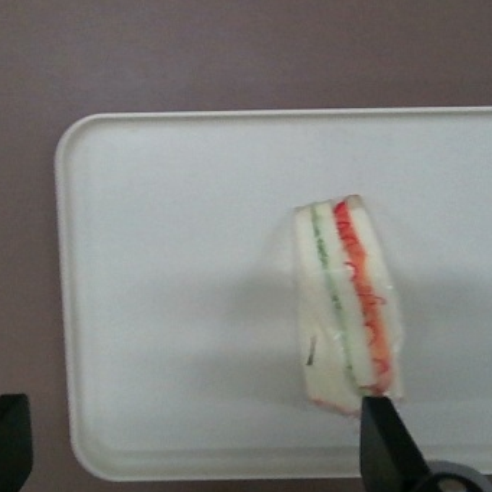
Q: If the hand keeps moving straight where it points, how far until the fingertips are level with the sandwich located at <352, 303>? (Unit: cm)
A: The sandwich located at <352, 303> is 21.5 cm ahead.
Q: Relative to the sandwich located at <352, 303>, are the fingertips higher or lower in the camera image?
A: The fingertips are lower in the camera image.
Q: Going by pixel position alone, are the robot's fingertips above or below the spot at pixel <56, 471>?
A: In the picture, the robot's fingertips are above the spot at pixel <56, 471>.
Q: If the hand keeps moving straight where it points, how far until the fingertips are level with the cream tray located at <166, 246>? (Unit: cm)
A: The cream tray located at <166, 246> is 24.1 cm ahead.
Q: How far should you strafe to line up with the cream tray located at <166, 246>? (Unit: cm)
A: That's 4.0 cm left.
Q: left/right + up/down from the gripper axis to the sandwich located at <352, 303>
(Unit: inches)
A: The alignment correction needed for the sandwich located at <352, 303> in the tool frame is 3.5 in right and 1.5 in down.
